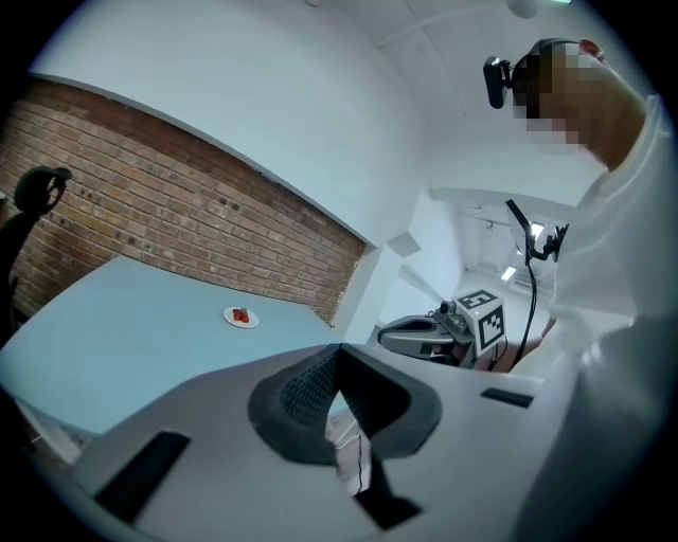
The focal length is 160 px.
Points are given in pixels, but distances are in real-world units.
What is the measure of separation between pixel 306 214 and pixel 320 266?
1.288ft

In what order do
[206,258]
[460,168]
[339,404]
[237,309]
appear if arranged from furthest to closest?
[460,168] > [206,258] > [237,309] > [339,404]

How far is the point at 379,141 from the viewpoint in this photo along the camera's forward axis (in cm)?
104.0

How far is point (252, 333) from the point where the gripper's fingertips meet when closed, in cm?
60.1

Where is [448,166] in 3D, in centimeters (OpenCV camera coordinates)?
(101.3, -93.2, 116.4)

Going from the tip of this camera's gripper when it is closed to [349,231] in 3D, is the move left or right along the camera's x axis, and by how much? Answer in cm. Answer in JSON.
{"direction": "right", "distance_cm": 7.4}

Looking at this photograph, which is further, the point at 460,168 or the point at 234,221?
the point at 460,168

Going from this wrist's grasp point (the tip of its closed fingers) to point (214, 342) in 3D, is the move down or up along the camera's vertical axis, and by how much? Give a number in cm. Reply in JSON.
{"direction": "down", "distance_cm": 18.4}

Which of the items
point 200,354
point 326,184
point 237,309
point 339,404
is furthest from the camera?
point 326,184

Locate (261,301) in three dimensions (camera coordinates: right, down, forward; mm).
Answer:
(-459, 201, 881)

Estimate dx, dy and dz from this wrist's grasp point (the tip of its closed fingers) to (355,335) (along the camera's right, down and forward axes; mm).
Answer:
(143, 570, 1285)

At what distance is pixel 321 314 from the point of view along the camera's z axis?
4.371 ft

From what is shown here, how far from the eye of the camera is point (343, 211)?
3.378 ft

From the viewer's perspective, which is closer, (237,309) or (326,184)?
(237,309)

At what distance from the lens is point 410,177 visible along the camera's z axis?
4.610 ft

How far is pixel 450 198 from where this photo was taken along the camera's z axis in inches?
48.48

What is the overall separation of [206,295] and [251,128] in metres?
0.808

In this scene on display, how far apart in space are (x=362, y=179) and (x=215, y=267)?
3.582 feet

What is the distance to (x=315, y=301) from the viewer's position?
4.096ft

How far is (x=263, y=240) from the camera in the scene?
877mm

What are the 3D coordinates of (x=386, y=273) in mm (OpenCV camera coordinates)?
(431, 59, 1428)

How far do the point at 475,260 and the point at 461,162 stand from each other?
3378 mm

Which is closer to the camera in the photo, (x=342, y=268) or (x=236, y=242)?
(x=236, y=242)

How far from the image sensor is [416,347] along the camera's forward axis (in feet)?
0.610

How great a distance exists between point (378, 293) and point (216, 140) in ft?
5.054

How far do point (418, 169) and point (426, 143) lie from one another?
42.5 centimetres

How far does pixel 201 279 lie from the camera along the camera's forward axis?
0.704 m
